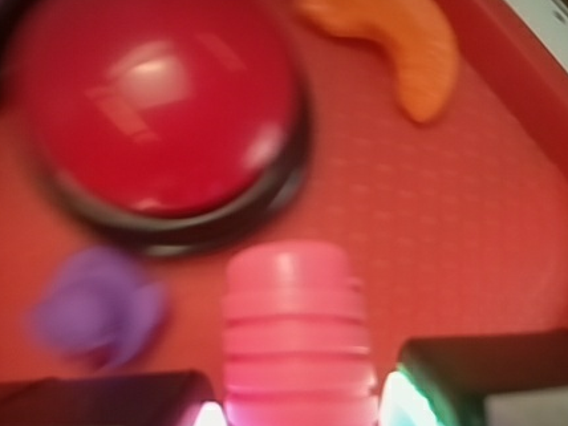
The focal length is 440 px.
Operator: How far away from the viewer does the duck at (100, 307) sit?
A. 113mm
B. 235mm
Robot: A
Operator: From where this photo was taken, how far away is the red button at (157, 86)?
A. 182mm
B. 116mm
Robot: B
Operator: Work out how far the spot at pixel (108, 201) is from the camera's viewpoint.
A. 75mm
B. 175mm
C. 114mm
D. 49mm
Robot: C
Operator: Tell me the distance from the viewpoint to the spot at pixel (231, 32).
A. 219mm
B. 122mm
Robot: B
